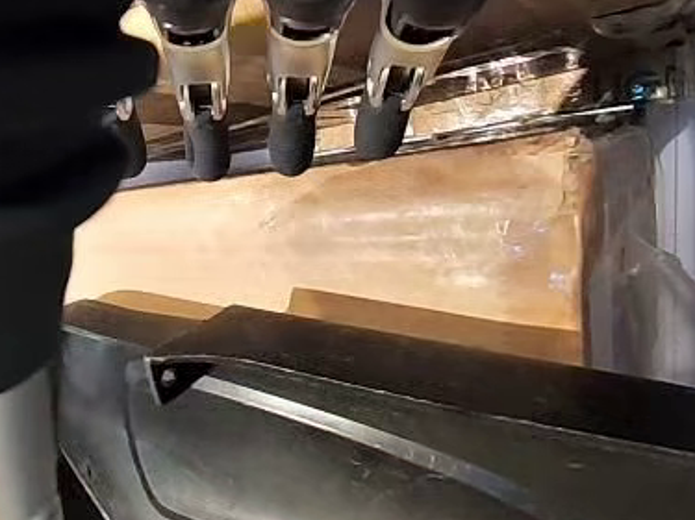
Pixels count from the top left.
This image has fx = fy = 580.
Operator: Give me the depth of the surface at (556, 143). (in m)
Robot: 0.243 meters
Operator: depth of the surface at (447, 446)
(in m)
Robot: 0.184 meters
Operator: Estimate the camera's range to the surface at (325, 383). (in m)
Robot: 0.194 meters
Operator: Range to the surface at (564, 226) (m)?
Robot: 0.246 meters
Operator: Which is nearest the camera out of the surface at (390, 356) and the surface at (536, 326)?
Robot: the surface at (390, 356)
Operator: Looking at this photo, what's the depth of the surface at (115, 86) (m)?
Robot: 0.058 meters
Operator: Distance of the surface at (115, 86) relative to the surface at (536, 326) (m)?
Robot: 0.228 meters
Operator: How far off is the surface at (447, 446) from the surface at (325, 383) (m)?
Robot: 0.042 meters
